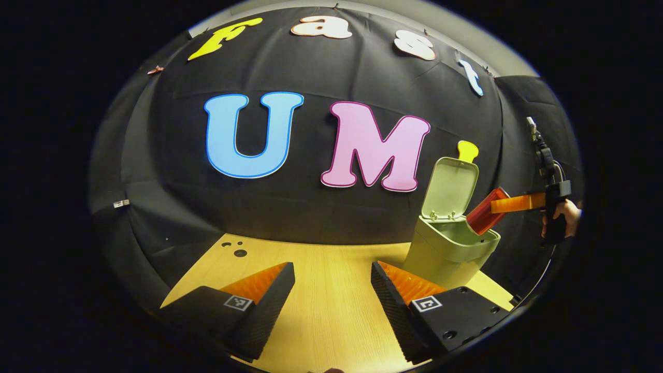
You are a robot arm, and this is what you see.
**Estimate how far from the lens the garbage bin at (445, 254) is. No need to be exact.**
About 10 in from the camera.

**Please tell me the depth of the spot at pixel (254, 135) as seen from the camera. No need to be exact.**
17 in.

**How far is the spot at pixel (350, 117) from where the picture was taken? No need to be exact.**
Approximately 18 in.

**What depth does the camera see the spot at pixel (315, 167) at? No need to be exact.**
Looks like 19 in.

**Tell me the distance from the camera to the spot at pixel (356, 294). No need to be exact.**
16 in or so.

